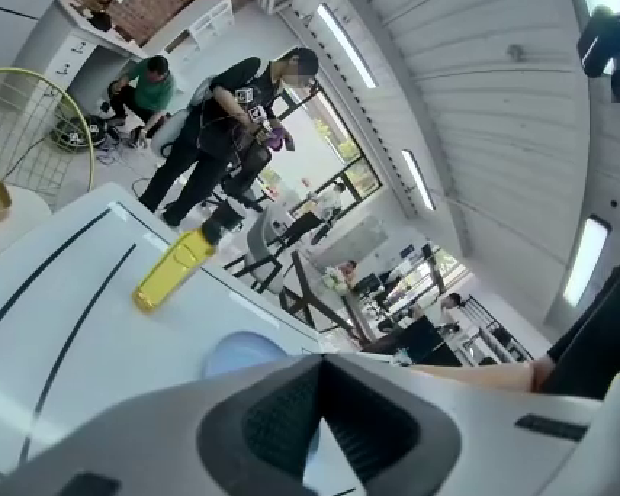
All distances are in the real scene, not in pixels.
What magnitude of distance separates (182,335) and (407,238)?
16.339 ft

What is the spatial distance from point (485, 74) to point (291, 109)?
3353mm

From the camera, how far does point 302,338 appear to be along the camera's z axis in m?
0.627

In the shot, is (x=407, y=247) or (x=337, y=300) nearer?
(x=337, y=300)

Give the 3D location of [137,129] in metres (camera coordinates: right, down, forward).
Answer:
(-1.756, -1.195, 1.749)

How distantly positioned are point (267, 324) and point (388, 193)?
4.400 metres

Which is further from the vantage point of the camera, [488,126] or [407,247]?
[407,247]

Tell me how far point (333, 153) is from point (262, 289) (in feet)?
11.751

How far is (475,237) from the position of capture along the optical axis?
323.6 centimetres

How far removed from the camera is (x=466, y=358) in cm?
258.0

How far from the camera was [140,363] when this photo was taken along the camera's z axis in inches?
8.58

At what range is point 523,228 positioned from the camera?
6.657ft

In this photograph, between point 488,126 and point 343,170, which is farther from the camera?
point 343,170

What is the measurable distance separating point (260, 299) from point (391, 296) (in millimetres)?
4552

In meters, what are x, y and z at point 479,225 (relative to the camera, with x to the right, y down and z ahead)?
(2.688, -0.364, 2.928)

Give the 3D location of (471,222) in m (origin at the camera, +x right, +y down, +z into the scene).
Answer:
(2.659, -0.427, 3.106)

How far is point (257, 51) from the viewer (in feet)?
9.777

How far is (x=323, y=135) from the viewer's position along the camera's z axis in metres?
4.039

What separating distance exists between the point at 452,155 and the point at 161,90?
3.375m

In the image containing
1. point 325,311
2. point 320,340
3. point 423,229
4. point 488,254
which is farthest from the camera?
point 423,229

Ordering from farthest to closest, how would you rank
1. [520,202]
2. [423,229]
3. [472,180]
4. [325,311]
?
[423,229]
[472,180]
[520,202]
[325,311]

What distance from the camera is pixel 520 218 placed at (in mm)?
1984

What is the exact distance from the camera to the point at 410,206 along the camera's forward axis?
4465 mm
